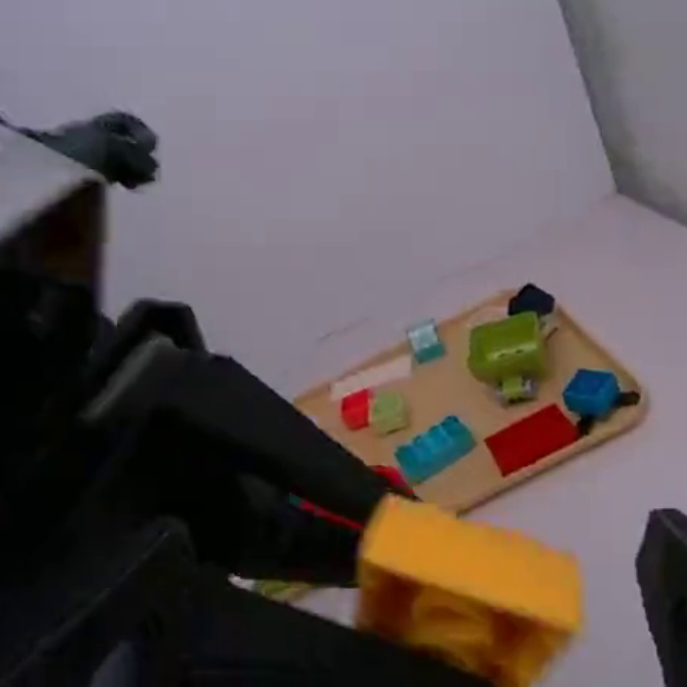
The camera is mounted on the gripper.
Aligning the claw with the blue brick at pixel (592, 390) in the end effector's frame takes 134 millimetres right and 175 millimetres down.
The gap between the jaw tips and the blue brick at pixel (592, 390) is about 392 millimetres.
